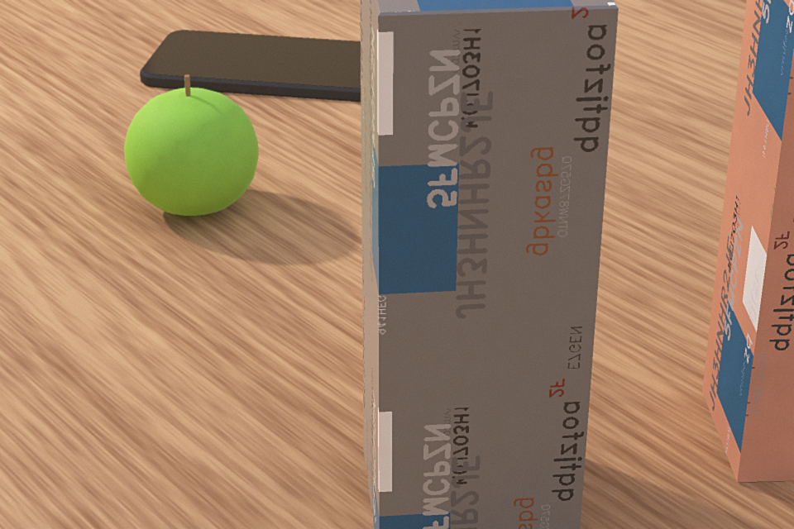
Operator: Using depth, how far is the phone located at (257, 64) from point (467, 41)?
Robot: Estimated: 482 mm.
Operator: camera to the phone located at (257, 64) distance pls
Robot: Somewhere near 950 mm.
Operator: what depth is point (394, 407) at
Robot: Point (394, 407) sits about 543 mm away.
Operator: Distance of point (614, 394) from the lens?
Robot: Point (614, 394) sits about 670 mm away.
Operator: Which is closer to the camera if you compare point (356, 126) and point (332, 463)?
Robot: Closer: point (332, 463)
Operator: Tell me how far it is between point (356, 126) and point (614, 394).
Robot: Roughly 282 mm in a straight line.
Operator: What's the camera depth reading for point (524, 236)?
Robot: Roughly 516 mm.
